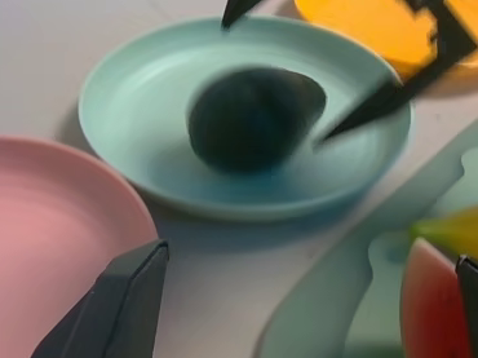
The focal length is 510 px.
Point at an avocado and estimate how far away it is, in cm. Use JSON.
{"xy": [248, 118], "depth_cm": 24.6}
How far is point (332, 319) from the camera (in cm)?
21.3
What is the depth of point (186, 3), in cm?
41.3
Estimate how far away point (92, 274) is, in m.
0.219
